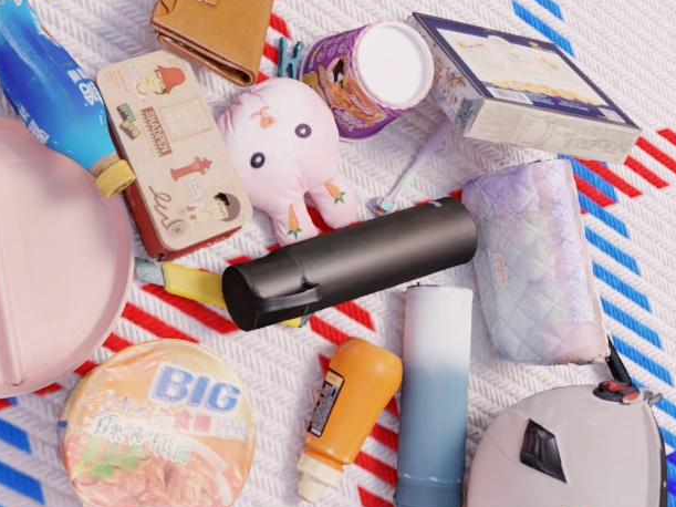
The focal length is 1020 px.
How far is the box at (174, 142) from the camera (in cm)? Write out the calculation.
Opposite edges: (130, 58), (205, 246)
Physical span ≈ 17.6 cm
Span in the image = √((205 − 130)² + (246 − 58)²) = 202 px
Distance = focal length × physical span ÷ span in the image = 1020 × 17.6 ÷ 202 = 88.9 cm
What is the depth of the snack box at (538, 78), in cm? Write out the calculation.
Opposite edges: (410, 17), (639, 136)
Physical span ≈ 25.0 cm
Span in the image = √((639 − 410)² + (136 − 17)²) = 258 px
Distance = focal length × physical span ÷ span in the image = 1020 × 25.0 ÷ 258 = 98.8 cm
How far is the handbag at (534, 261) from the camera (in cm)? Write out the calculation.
Opposite edges: (511, 166), (555, 364)
Physical span ≈ 19.5 cm
Span in the image = √((555 − 511)² + (364 − 166)²) = 203 px
Distance = focal length × physical span ÷ span in the image = 1020 × 19.5 ÷ 203 = 98.0 cm
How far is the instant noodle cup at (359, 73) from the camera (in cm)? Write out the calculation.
Opposite edges: (325, 101), (421, 35)
Physical span ≈ 11.0 cm
Span in the image = √((421 − 325)² + (101 − 35)²) = 116 px
Distance = focal length × physical span ÷ span in the image = 1020 × 11.0 ÷ 116 = 96.7 cm
